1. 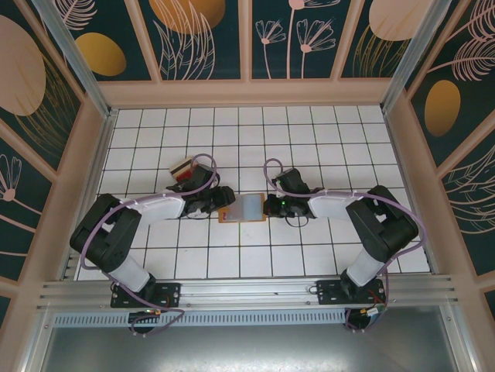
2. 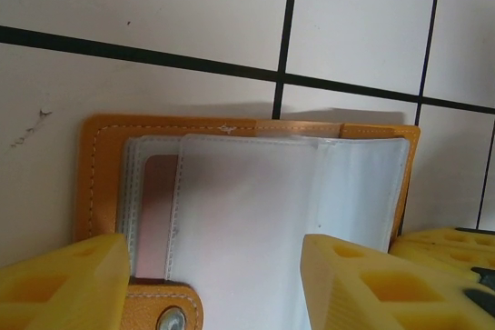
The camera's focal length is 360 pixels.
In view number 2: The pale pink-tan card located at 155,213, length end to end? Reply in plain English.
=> The longest measurement of the pale pink-tan card located at 155,213 is around 3.6 cm.
